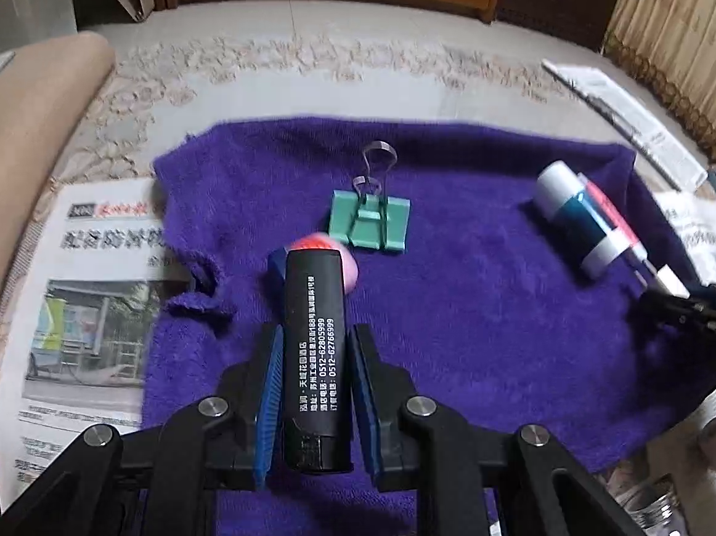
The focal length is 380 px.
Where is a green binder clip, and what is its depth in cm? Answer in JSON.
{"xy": [366, 218], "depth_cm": 19.7}
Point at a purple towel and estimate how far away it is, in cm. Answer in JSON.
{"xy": [500, 328], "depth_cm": 17.7}
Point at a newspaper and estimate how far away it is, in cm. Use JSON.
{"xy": [609, 101], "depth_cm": 39.4}
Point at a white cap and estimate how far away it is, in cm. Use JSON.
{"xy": [558, 184], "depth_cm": 20.5}
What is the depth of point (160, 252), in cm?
19.9
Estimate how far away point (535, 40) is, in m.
1.76
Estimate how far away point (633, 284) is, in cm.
19.8
